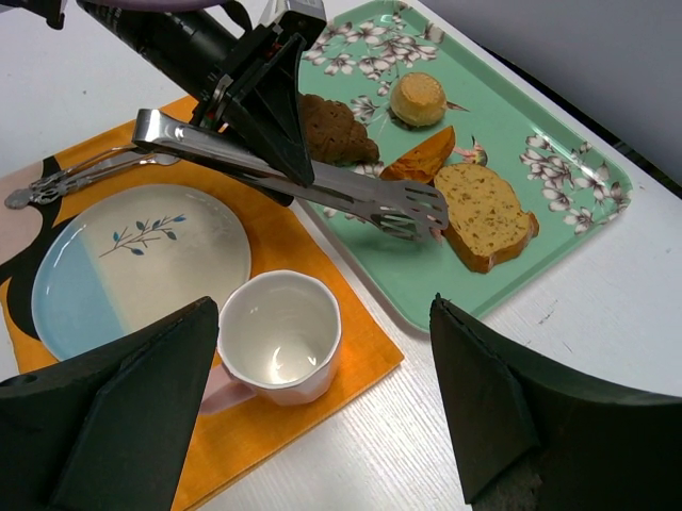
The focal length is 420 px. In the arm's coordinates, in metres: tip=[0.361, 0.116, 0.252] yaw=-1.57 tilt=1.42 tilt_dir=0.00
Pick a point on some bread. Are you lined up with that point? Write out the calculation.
Bread: at (488, 231)
Spot straight below the gripper: (330, 421)
Error right in the image: about 0.153 m
Error up in the image: about 0.175 m
Image right, in the arm's axes = (cos(yaw), sin(yaw)) = (cos(-1.57), sin(-1.57)) = (0.001, -1.000)
Image up, in the arm's axes = (-sin(yaw), cos(yaw)) = (1.000, 0.001)
Move = error right * image right + error up * image up = 0.153 * (0.001, -1.000) + 0.175 * (1.000, 0.001) = (0.175, -0.153) m
Target = tip + move = (0.361, 0.116) + (0.175, -0.153) = (0.536, -0.037) m
Length of the move = sqrt(0.175^2 + (-0.153)^2) = 0.232 m
Lined up (within 0.02 m)? 0.232 >= 0.02, so no
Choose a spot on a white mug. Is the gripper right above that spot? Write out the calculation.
White mug: at (280, 322)
Spot straight below the gripper: (330, 421)
Error right in the image: about -0.042 m
Error up in the image: about 0.069 m
Image right, in the arm's axes = (cos(yaw), sin(yaw)) = (cos(-1.57), sin(-1.57)) = (0.001, -1.000)
Image up, in the arm's axes = (-sin(yaw), cos(yaw)) = (1.000, 0.001)
Move = error right * image right + error up * image up = -0.042 * (0.001, -1.000) + 0.069 * (1.000, 0.001) = (0.069, 0.042) m
Target = tip + move = (0.361, 0.116) + (0.069, 0.042) = (0.430, 0.158) m
Length of the move = sqrt(0.069^2 + 0.042^2) = 0.081 m
Lined up (within 0.02 m)? 0.081 >= 0.02, so no
